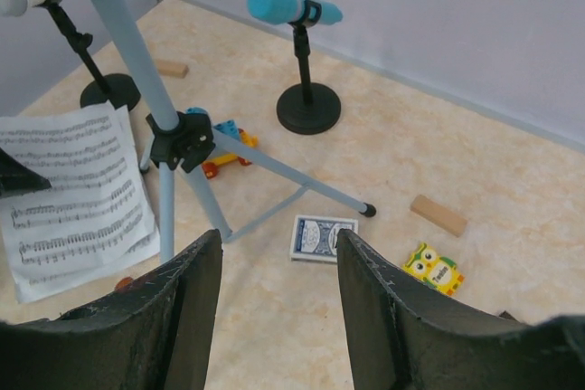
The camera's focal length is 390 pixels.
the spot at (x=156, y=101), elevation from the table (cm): 30.0
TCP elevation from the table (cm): 38.5
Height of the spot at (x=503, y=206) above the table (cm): 0.0
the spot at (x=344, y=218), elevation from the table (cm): 1.7
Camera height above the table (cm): 52.1
